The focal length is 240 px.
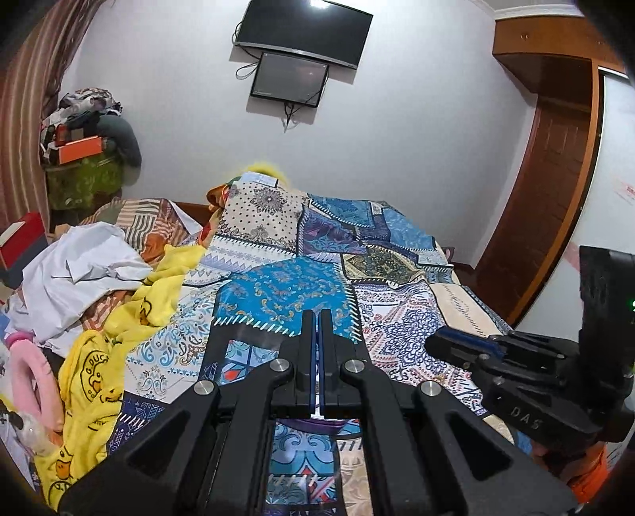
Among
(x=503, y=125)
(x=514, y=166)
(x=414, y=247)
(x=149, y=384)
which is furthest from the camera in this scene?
(x=514, y=166)

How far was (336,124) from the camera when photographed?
4.396 feet

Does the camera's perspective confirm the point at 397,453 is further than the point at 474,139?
No

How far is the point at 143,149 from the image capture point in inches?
46.26

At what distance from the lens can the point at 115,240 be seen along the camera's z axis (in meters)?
0.62

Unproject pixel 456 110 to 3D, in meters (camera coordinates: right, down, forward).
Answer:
(1.009, -1.065, 1.336)

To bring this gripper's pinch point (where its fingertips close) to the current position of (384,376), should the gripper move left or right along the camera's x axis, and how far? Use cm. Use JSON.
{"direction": "right", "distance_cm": 2.2}

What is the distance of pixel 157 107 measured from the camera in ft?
3.47

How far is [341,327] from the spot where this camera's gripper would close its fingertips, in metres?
0.24

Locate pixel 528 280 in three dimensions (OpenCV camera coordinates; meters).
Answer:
(1.597, 0.186, 1.342)

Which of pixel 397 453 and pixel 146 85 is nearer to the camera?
pixel 397 453

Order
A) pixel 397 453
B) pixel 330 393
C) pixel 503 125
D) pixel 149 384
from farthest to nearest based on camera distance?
pixel 503 125 → pixel 149 384 → pixel 330 393 → pixel 397 453

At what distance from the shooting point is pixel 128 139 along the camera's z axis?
986 mm

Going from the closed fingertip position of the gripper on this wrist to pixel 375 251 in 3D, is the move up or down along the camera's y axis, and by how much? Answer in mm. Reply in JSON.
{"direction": "up", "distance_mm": 46}

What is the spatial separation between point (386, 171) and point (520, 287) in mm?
1392

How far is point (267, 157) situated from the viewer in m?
1.39

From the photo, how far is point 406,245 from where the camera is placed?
812mm

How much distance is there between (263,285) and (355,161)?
1333 millimetres

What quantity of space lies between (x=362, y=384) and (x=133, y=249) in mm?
840

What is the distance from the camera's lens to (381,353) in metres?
0.32

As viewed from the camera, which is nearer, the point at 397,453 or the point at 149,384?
the point at 397,453

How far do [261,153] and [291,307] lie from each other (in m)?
1.26

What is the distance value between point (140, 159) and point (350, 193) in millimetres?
1453

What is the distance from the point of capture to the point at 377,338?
353 mm

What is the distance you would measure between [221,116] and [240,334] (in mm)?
1387

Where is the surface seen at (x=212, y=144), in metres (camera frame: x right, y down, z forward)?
(-0.650, -0.681, 1.281)

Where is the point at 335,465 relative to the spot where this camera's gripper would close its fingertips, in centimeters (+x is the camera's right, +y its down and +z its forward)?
(1.7, 16.6, 3.8)
